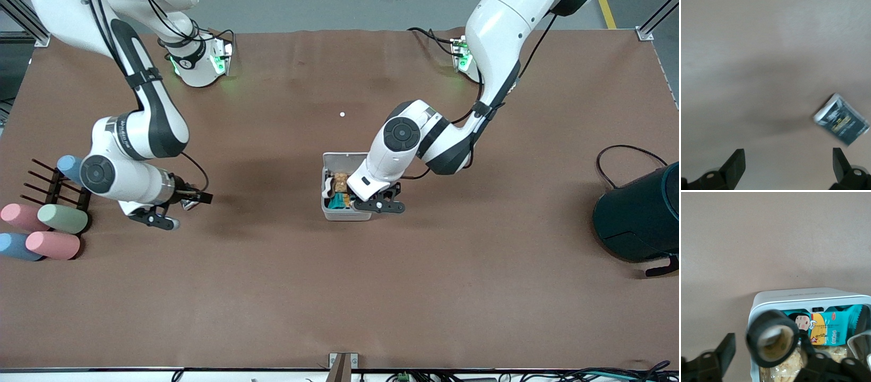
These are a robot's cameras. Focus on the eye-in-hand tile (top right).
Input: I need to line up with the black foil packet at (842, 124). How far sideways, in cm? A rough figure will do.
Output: Right by 8 cm
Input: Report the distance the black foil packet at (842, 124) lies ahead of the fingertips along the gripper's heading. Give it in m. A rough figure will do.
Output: 0.09 m
